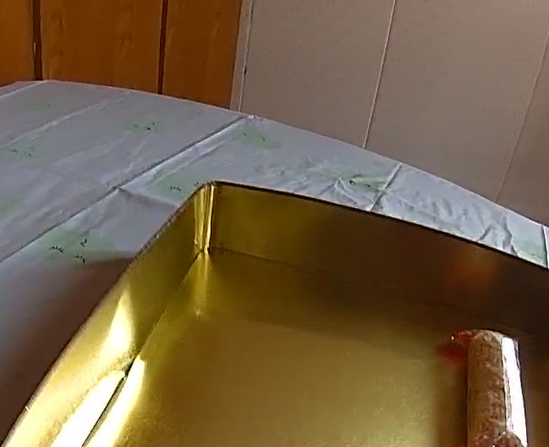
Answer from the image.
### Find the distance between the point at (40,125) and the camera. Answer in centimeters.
54.4

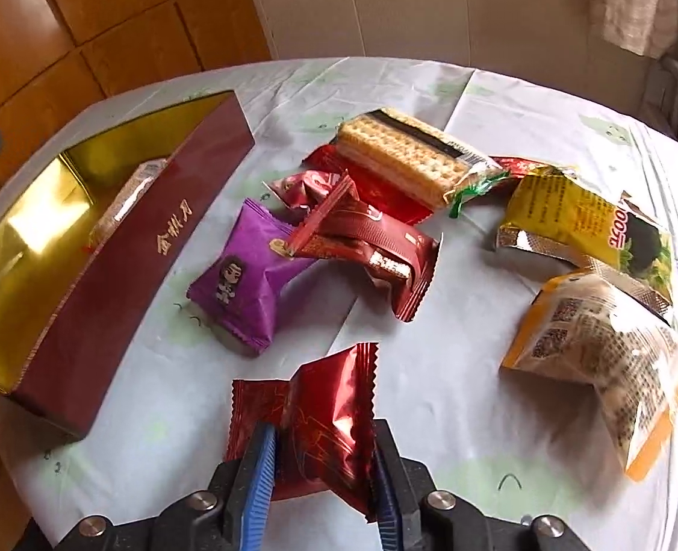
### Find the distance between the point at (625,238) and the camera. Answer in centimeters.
14.9

